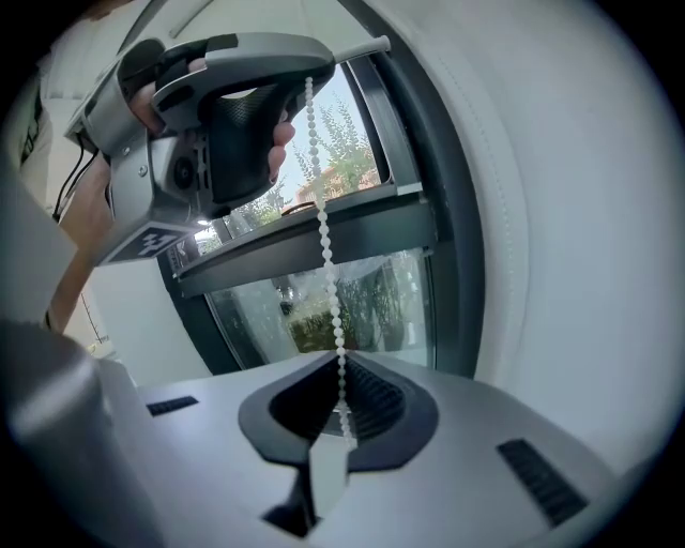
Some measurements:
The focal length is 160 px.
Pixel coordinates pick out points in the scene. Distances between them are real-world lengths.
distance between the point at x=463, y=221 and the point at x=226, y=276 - 44.4 cm.
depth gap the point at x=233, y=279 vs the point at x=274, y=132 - 23.8 cm.
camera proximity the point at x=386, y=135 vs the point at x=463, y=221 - The point at x=463, y=221.
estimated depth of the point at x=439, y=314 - 26.9 cm.
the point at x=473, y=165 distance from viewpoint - 12.2 cm.
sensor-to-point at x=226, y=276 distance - 32.7 cm.
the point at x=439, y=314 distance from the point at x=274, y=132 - 33.9 cm.
